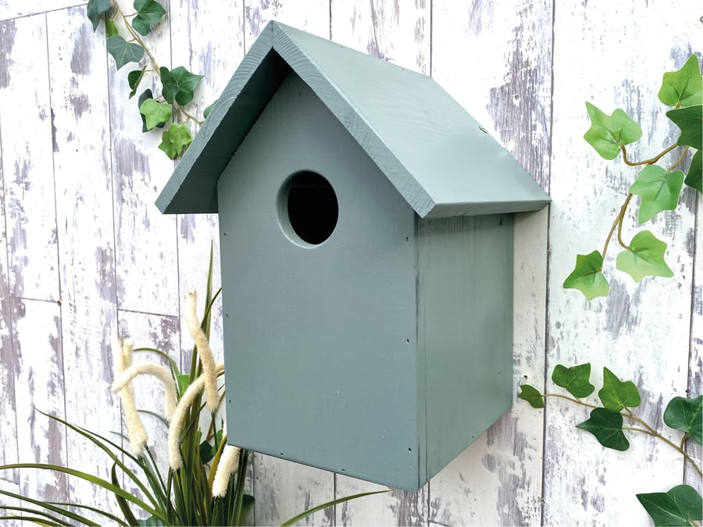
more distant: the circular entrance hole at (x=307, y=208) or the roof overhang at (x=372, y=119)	circular entrance hole
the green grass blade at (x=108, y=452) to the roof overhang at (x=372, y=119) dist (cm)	28.7
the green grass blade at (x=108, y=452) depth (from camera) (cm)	64.3
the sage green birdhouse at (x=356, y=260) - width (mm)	181
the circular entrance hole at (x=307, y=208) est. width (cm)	3.8
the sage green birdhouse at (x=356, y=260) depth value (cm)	53.3
